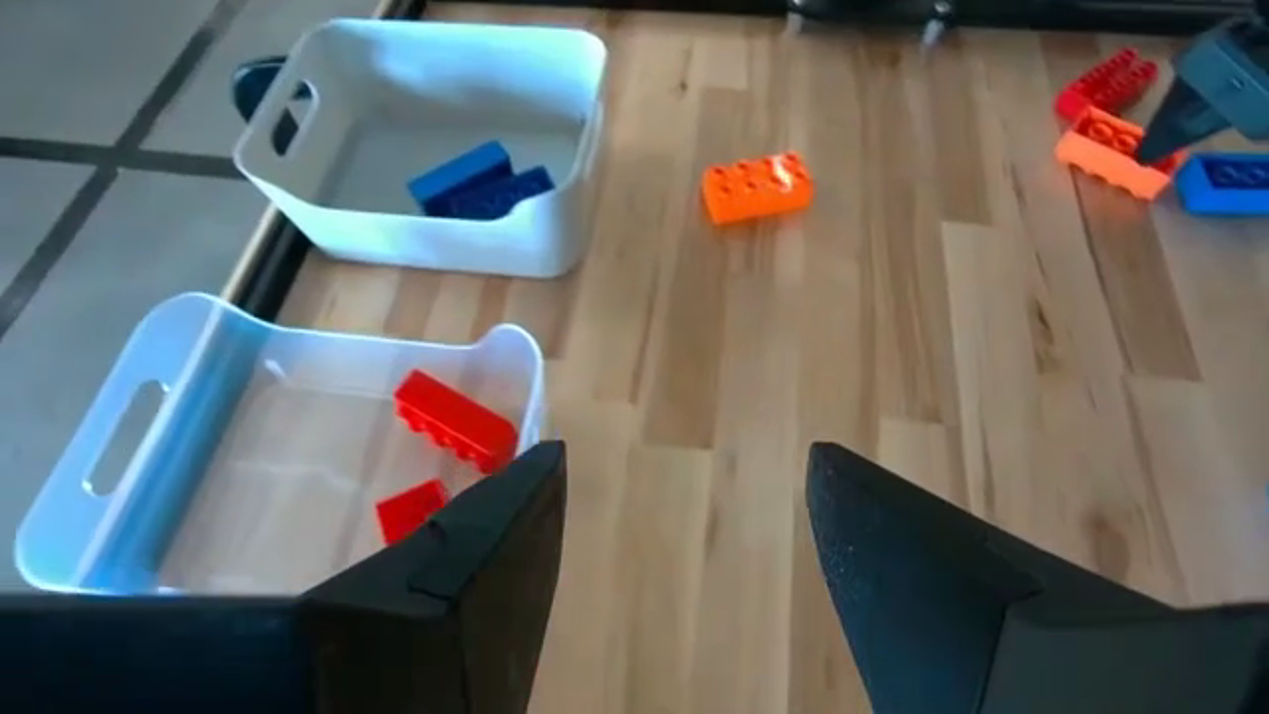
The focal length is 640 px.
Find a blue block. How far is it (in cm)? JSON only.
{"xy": [1222, 179], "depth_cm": 38.7}
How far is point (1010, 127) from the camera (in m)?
0.439
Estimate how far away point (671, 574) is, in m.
0.311
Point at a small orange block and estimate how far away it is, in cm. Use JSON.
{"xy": [760, 187], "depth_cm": 39.9}
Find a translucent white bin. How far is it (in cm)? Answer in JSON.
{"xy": [280, 447], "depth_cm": 34.6}
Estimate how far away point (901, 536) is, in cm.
7.7
